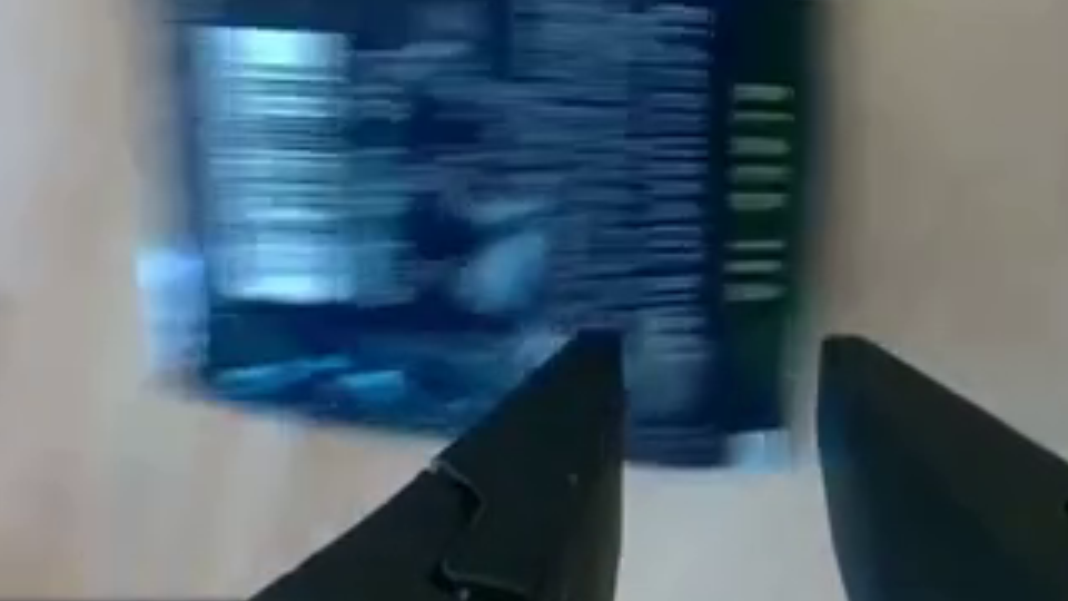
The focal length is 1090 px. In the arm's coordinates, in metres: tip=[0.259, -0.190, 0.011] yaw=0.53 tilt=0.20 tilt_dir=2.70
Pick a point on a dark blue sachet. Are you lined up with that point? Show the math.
Dark blue sachet: pixel (478, 141)
Going straight down, the gripper lands at: (742, 344)
Error right in the picture: about -0.030 m
Error up in the picture: about 0.024 m
Picture right, in the arm's axes = (cos(yaw), sin(yaw)) = (cos(0.53), sin(0.53)) = (0.863, 0.506)
Picture up, in the arm's axes = (-sin(yaw), cos(yaw)) = (-0.506, 0.863)
Move = error right * picture right + error up * picture up = -0.030 * (0.863, 0.506) + 0.024 * (-0.506, 0.863) = (-0.038, 0.006) m
Goal = tip + move = (0.259, -0.190) + (-0.038, 0.006) = (0.221, -0.184) m
Length of the move = sqrt((-0.038)^2 + 0.006^2) = 0.038 m
Lined up (within 0.02 m)? 0.038 >= 0.02, so no
